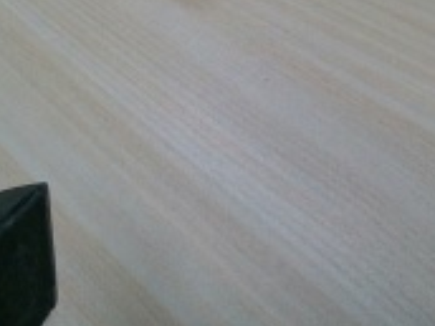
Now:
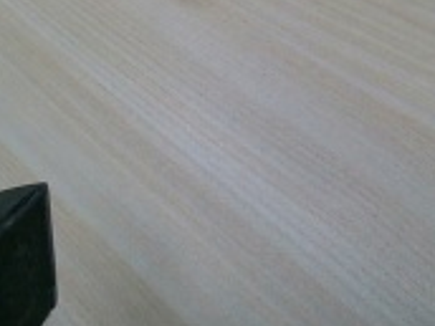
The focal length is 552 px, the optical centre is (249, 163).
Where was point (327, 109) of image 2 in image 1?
[330, 114]
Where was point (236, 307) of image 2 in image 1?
[237, 315]
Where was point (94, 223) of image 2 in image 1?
[94, 229]
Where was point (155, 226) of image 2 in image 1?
[156, 232]
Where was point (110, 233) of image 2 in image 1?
[110, 240]
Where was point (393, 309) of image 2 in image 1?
[396, 319]
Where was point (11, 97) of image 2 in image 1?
[10, 100]
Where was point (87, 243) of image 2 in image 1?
[86, 250]
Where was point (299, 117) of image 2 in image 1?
[302, 122]
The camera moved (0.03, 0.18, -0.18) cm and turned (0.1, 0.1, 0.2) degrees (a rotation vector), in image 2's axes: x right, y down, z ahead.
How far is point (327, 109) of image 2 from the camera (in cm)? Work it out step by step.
Same point in image 1: (330, 114)
Lens distortion: small
Corrected for the turn = (330, 114) rotated by (-0.1, -0.1, -0.2) degrees = (329, 115)
Disparity in y = 115 - 109 = 6 px, too small to triangulate
Estimated depth ≈ 15.6 cm
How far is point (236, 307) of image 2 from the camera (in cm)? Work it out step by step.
Same point in image 1: (237, 315)
Lens distortion: small
Corrected for the turn = (237, 315) rotated by (-0.1, -0.1, -0.2) degrees = (237, 316)
Disparity in y = 316 - 307 = 9 px, too small to triangulate
Estimated depth ≈ 12.8 cm
